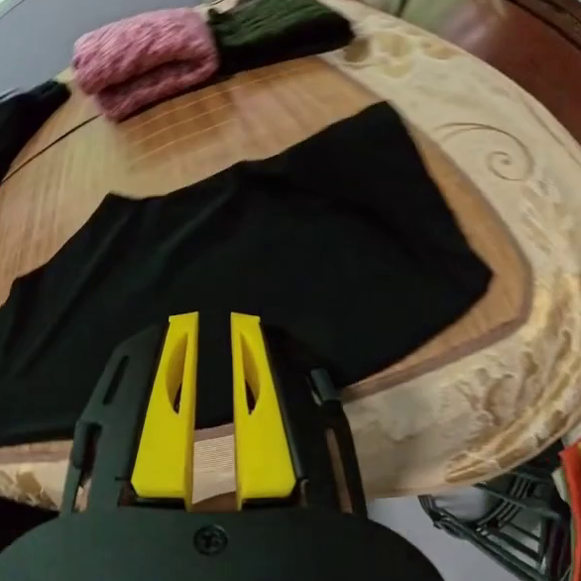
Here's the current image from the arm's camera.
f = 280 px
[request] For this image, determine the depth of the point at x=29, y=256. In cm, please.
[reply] 33.3 cm or so.
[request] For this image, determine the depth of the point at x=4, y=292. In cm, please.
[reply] 30.7 cm or so.
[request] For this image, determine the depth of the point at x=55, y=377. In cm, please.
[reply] 24.5 cm or so.
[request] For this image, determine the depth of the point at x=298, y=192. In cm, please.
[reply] 32.2 cm or so.
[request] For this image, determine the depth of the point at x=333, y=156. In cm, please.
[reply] 33.5 cm or so.
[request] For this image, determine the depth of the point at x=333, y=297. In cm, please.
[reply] 26.6 cm or so.
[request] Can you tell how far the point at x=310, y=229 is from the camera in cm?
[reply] Depth: 30.0 cm.
